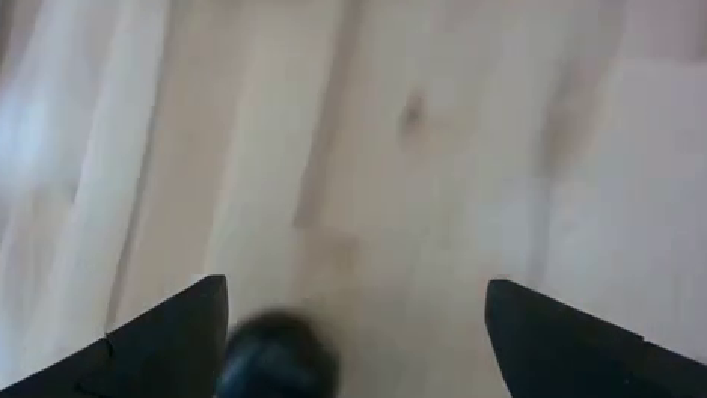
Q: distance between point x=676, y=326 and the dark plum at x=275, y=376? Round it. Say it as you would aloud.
eighteen centimetres
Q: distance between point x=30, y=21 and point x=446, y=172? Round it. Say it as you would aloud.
twenty-seven centimetres
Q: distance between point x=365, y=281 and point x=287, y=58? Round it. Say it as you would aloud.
twelve centimetres
